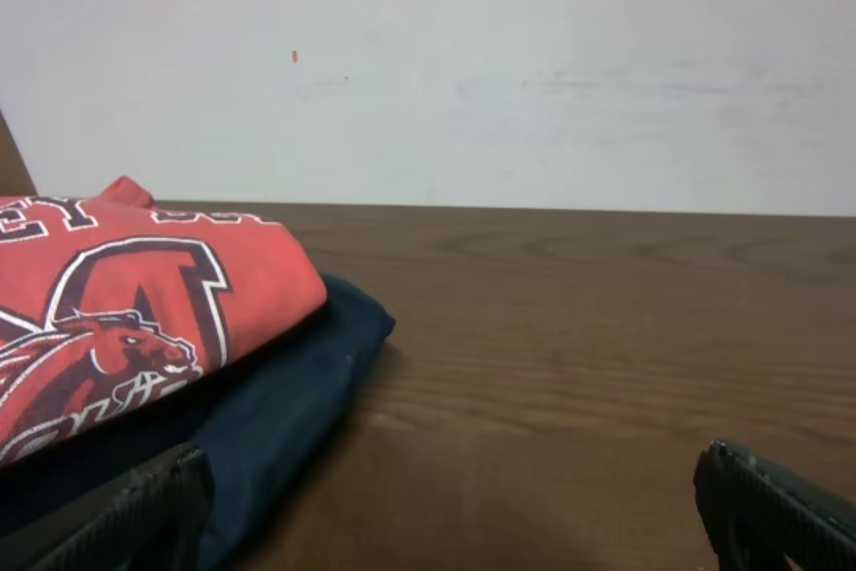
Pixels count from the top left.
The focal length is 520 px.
Input: Moving forward 0.2 m along where it's aimed, does the hand stay short of the red T-shirt at (89, 332)? (Y/N)
Output: N
Input: Would the gripper have to move left or right to meet the red T-shirt at (89, 332)?
Output: left
